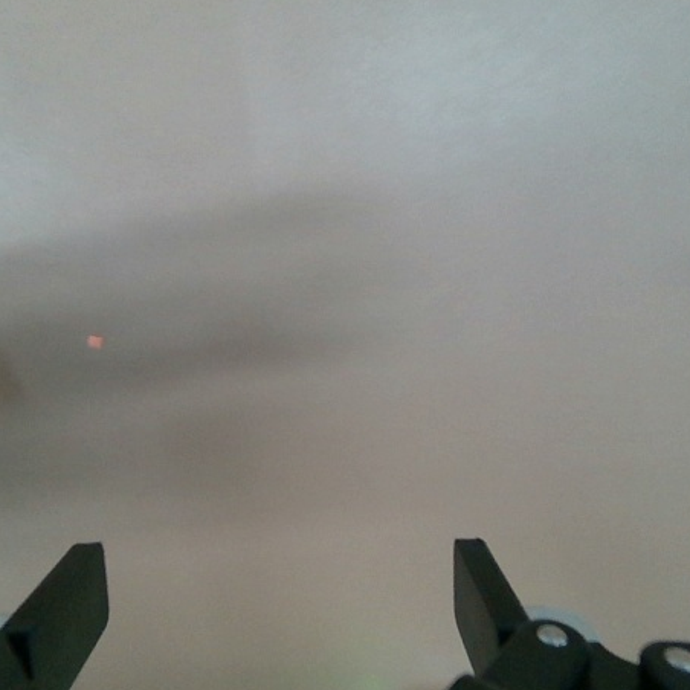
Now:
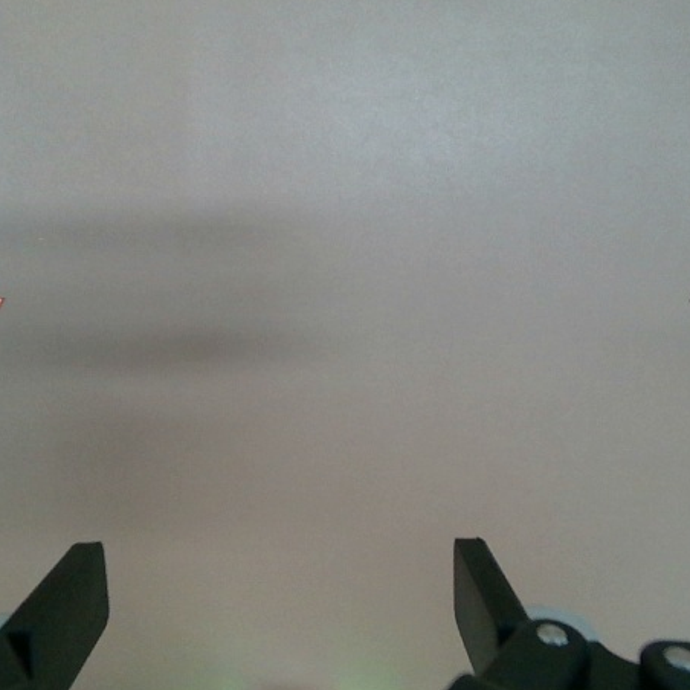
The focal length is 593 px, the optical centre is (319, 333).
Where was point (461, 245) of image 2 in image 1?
[560, 205]
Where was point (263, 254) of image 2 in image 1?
[346, 250]
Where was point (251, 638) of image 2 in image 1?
[388, 640]
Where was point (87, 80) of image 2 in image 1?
[145, 105]
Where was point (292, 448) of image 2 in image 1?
[404, 445]
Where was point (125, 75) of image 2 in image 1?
[181, 93]
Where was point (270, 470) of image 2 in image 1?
[386, 471]
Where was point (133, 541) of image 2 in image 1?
[258, 554]
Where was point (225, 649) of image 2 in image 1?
[364, 652]
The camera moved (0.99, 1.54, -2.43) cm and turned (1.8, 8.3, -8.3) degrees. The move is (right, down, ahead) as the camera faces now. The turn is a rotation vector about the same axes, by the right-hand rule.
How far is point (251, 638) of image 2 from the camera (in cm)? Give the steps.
Same point in image 1: (388, 640)
Lens distortion: small
With the camera's turn undone = (388, 640) rotated by (-1.8, -8.3, 8.3) degrees = (255, 664)
Parallax in y = 664 - 638 = 26 px
Pixels from centre = 664 - 333 = 331 px
Depth = (focal length * move down - pixels from centre * move ahead) / parallax = (593 * 1.54 - 331 * (-2.43)) / 26 = (913.22 - (-804.33)) / 26 = 1717.55 / 26 = 66.1 cm
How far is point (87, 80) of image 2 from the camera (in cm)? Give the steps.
Same point in image 1: (145, 105)
Lens distortion: small
With the camera's turn undone = (145, 105) rotated by (-1.8, -8.3, 8.3) degrees = (86, 85)
Parallax in y = 85 - 80 = 5 px, too small to triangulate
Depth by eye: about 50.0 cm
